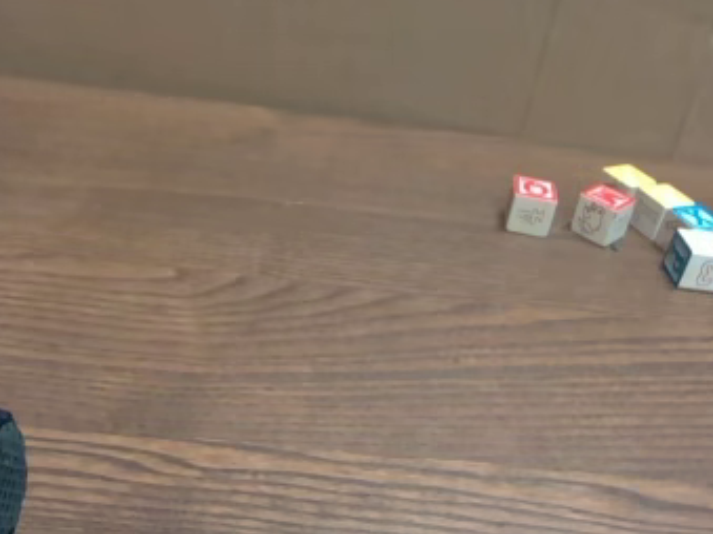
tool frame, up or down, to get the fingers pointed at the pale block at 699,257 Down.
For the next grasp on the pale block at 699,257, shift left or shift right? Right.
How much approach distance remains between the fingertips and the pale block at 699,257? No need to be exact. 12 inches.
